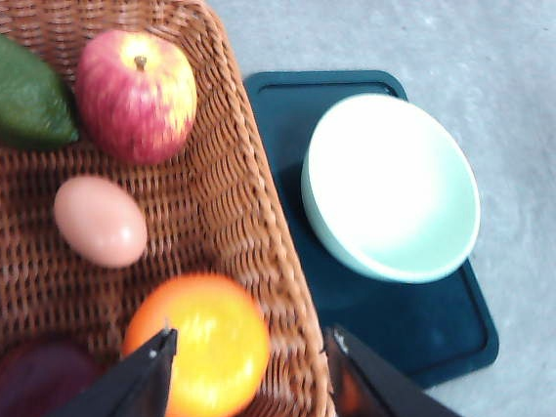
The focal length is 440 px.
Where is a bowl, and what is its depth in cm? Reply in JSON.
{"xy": [392, 200], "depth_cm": 36.4}
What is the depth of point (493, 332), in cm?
36.7
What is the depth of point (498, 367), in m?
0.367
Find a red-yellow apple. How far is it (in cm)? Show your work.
Position in the image: (136, 83)
Opposite edges: (131, 161), (140, 32)
Size in pixels = √((140 − 131)² + (161 − 32)²) = 129 px
Real size ≈ 7.6 cm
Distance = focal length × real size / size in pixels = 440 × 7.6 / 129 = 25.9 cm
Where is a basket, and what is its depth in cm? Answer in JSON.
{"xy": [10, 283], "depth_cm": 25.6}
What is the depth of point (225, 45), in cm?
29.4
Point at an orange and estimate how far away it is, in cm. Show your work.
Position in the image: (222, 349)
Opposite edges: (162, 284), (241, 409)
Size in pixels = √((241 − 162)² + (409 − 284)²) = 148 px
Real size ≈ 7.7 cm
Distance = focal length × real size / size in pixels = 440 × 7.7 / 148 = 22.9 cm
